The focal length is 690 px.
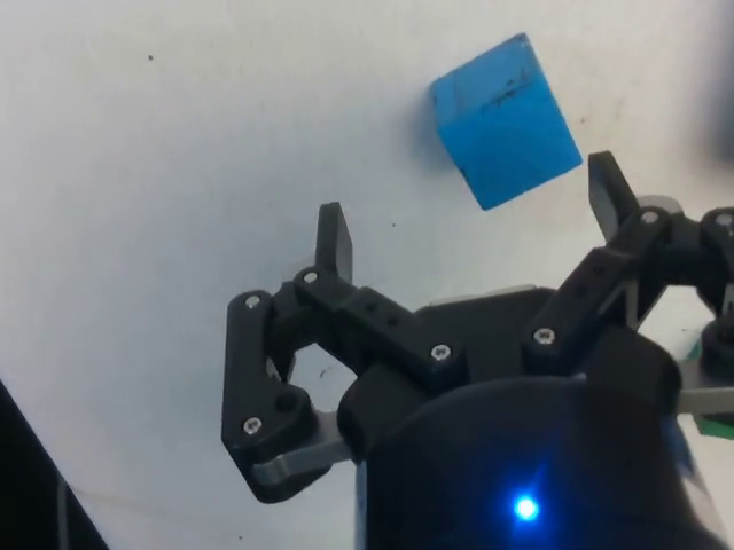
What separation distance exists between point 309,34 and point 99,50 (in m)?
0.103

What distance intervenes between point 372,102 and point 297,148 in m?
0.047

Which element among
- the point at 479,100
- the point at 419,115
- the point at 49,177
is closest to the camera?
the point at 479,100

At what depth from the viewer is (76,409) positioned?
50.1 cm

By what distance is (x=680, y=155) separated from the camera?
35.9 centimetres

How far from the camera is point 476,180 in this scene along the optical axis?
31.7cm

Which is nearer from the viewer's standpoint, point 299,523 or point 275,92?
point 275,92

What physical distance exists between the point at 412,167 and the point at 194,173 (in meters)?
0.118

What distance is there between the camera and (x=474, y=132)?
11.91 inches

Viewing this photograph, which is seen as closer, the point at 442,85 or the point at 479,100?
the point at 479,100

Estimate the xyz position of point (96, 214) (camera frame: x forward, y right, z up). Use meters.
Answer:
(0.397, -0.154, 0.041)

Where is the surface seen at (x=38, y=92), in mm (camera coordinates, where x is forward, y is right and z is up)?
(354, -166, 98)

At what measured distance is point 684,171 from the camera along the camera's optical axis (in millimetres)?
365

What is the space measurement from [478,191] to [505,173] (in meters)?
0.015

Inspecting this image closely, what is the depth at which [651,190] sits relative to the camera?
373mm

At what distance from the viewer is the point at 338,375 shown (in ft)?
1.531

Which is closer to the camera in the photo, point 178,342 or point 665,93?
point 665,93

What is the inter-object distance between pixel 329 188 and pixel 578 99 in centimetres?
13.5

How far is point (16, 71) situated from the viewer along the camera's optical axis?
1.141 ft

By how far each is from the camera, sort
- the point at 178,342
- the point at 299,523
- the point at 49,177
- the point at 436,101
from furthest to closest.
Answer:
the point at 299,523, the point at 178,342, the point at 49,177, the point at 436,101

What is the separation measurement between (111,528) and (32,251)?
0.942ft

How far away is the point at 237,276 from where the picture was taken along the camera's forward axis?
420 millimetres

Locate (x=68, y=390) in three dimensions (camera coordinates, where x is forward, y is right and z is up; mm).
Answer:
(489, -209, -71)
